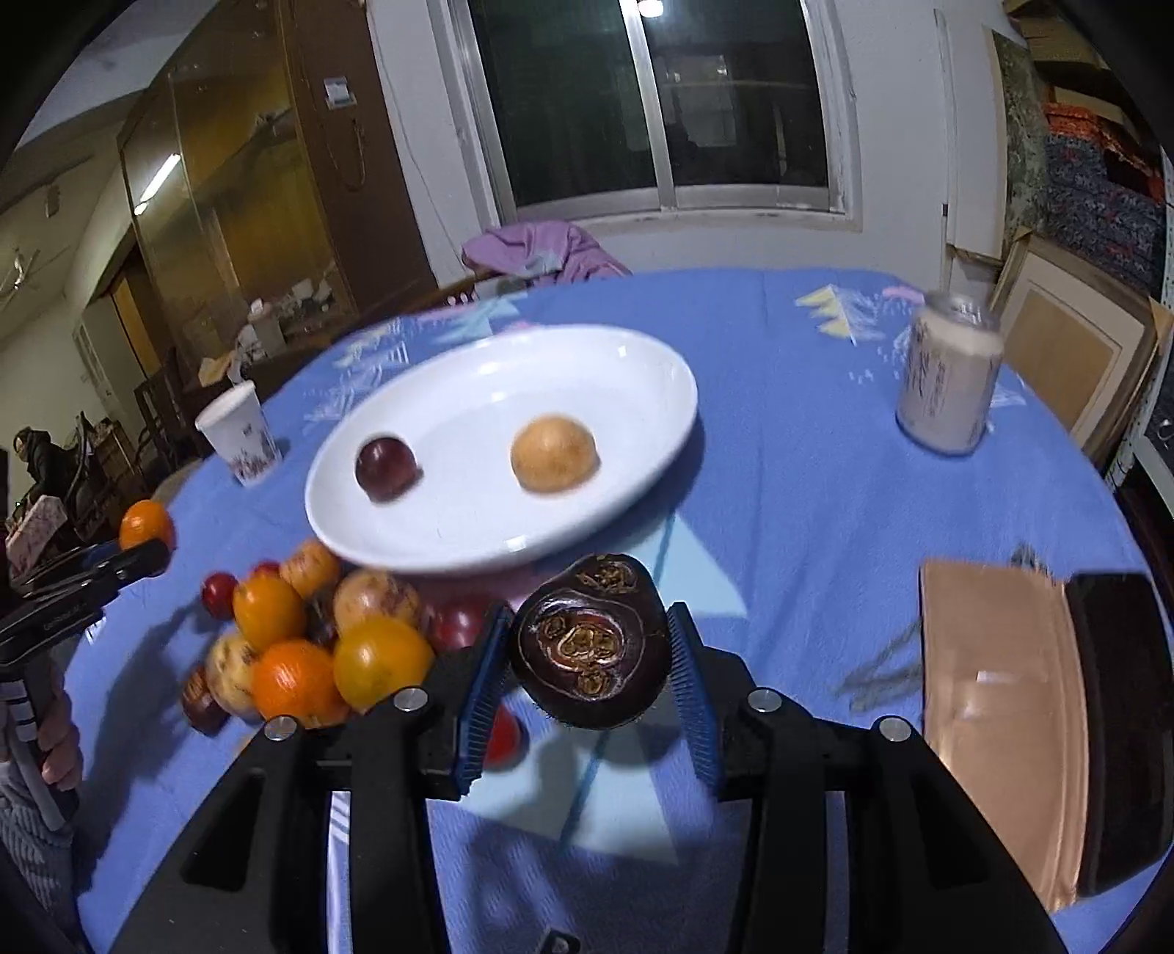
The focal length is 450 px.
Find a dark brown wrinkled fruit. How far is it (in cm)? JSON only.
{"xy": [588, 641], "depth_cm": 10.9}
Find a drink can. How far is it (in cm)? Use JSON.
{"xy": [955, 343], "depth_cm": 17.7}
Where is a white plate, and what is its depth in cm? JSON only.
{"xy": [458, 409], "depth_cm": 34.4}
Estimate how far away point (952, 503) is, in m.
0.193
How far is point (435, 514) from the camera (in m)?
0.252
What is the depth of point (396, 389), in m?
0.342
